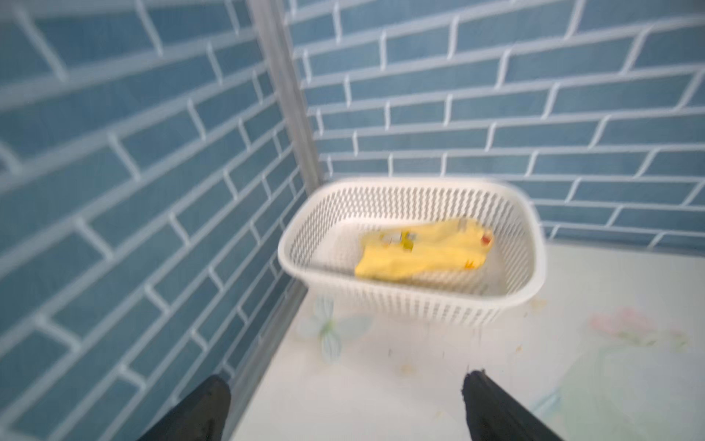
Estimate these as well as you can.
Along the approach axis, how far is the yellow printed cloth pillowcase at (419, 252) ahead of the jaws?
25.4 cm
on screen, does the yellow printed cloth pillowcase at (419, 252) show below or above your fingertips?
above
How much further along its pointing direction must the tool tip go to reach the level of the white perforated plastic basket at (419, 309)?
18.8 cm
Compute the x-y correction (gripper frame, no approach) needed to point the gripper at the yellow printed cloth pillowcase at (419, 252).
right: 11.1 cm and down: 10.3 cm
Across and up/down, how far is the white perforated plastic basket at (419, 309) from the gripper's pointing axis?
right: 9.9 cm and down: 14.5 cm
